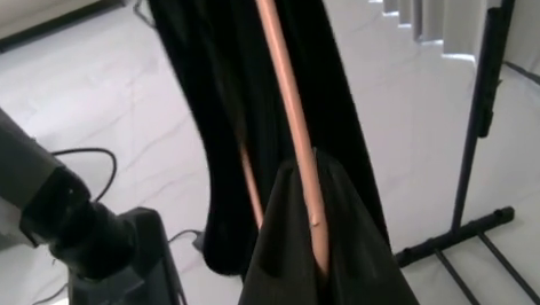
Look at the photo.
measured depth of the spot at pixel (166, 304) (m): 0.452
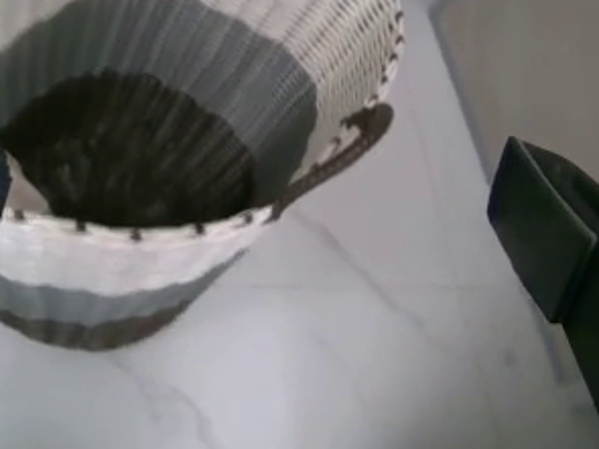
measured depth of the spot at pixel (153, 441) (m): 0.846
